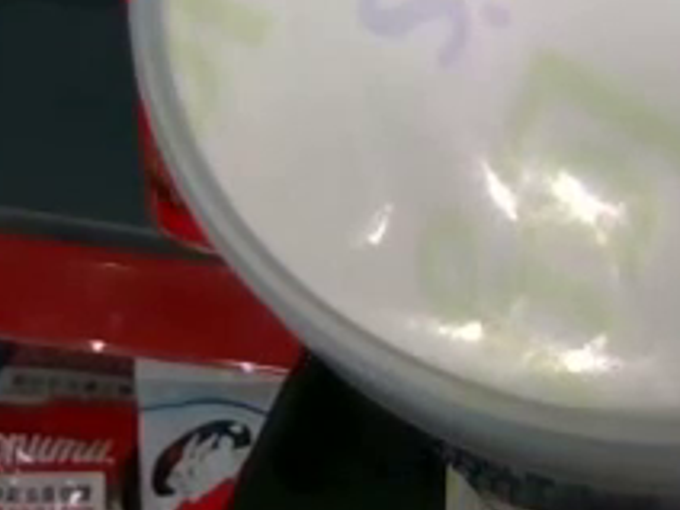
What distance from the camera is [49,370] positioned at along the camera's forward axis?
0.84 metres

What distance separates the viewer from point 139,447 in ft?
2.58

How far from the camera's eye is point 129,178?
428 mm

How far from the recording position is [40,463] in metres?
0.78

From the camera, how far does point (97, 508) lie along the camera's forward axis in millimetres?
760
